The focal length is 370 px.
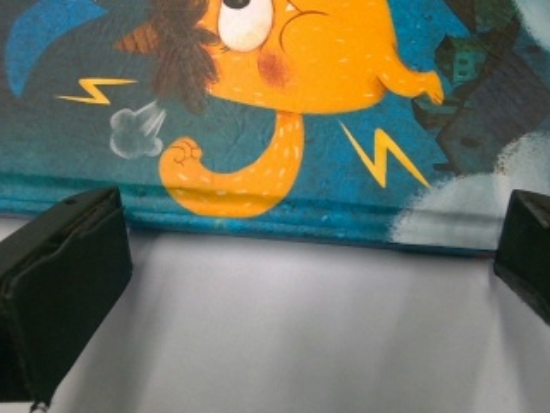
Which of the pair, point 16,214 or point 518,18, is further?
point 518,18

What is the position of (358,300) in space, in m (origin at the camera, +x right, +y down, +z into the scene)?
(0.022, 0.025, 0.099)

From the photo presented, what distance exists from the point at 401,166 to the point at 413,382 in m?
0.05

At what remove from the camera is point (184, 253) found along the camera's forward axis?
0.297 ft

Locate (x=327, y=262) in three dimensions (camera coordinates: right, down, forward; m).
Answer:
(0.013, 0.014, 0.094)

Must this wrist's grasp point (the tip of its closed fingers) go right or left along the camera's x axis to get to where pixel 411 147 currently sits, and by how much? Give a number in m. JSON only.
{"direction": "right", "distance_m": 0.020}

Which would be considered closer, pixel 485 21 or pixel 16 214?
pixel 16 214

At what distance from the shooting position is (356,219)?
0.279ft

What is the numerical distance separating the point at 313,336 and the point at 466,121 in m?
0.07

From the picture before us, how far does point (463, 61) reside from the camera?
10.1cm

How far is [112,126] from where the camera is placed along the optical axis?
9.2 cm

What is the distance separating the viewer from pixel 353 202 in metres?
0.09

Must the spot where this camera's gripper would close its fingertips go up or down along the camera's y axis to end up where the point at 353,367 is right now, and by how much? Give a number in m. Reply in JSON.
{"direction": "down", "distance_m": 0.033}

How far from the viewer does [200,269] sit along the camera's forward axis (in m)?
0.10

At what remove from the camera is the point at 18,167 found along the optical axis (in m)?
0.09

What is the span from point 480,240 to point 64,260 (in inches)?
3.38

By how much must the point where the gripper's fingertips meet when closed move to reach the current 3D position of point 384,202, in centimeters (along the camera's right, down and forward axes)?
(1.2, -0.9, -2.7)

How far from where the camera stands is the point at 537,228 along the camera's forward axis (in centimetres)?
6.8

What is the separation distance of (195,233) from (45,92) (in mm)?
53

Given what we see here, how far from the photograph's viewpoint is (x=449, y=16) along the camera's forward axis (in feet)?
0.37

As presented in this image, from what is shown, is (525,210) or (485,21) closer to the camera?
(525,210)

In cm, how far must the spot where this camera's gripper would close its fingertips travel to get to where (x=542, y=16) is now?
9.8

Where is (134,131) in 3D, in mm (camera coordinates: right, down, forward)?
(-34, -18, 91)

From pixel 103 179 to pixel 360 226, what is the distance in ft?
0.20

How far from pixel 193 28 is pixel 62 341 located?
0.08 metres
